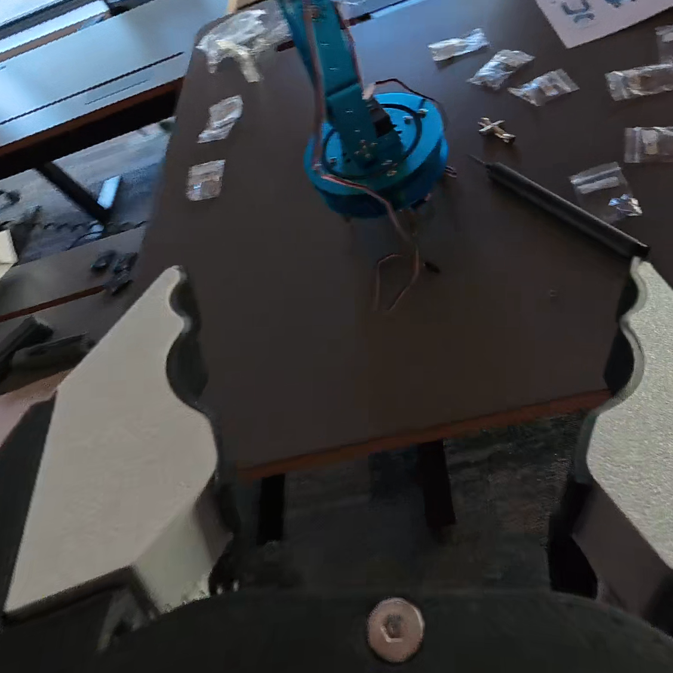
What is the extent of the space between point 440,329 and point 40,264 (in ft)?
4.13

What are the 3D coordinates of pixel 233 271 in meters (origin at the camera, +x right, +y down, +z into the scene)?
(-0.094, -0.066, 0.488)

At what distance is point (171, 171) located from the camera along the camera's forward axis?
0.61 meters

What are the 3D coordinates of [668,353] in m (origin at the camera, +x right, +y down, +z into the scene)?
(0.064, 0.003, 0.084)

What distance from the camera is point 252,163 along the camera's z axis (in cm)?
56.4

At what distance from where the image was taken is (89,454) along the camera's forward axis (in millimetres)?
82

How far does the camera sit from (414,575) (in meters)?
1.27

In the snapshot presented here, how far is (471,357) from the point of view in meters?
0.34

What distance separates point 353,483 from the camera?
1428mm

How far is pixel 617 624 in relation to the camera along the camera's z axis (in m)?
0.05

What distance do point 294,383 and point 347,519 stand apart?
110.2 cm

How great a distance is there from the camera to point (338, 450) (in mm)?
362

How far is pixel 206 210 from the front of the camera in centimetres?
55.1

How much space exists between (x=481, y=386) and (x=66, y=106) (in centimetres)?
199.1

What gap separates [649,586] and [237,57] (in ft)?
2.40

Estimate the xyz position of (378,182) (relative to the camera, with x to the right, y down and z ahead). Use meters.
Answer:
(0.035, -0.120, 0.361)
